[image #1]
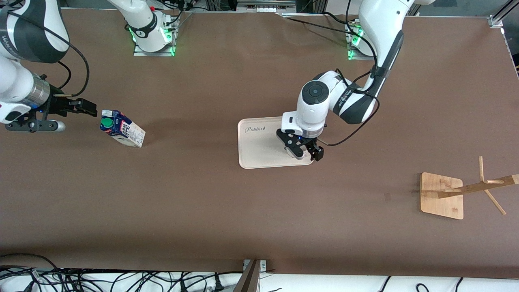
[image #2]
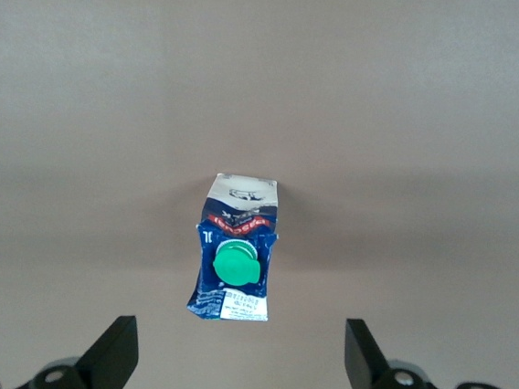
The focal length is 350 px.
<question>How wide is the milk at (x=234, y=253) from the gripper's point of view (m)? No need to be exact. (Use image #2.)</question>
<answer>About 0.05 m across.</answer>
